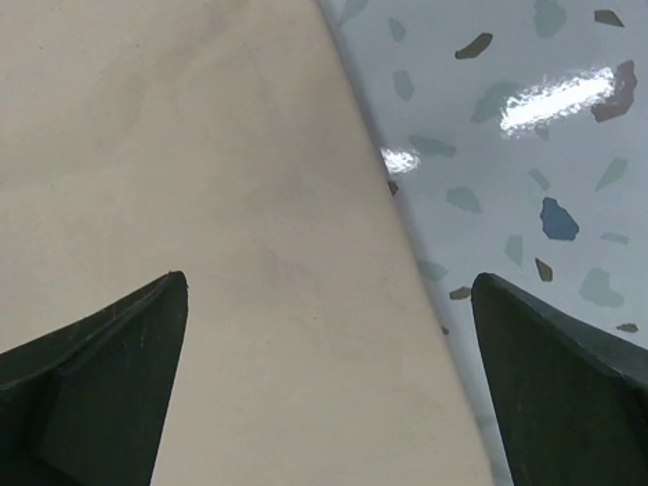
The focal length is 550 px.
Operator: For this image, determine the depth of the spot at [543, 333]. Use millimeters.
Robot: About 99mm.
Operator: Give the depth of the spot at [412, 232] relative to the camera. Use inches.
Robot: Roughly 9.1in.
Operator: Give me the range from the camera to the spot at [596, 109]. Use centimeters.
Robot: Depth: 19.5cm.
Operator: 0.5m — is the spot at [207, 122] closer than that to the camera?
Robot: yes
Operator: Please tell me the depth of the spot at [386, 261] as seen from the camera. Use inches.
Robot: 9.3in.
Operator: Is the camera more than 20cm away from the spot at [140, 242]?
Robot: yes
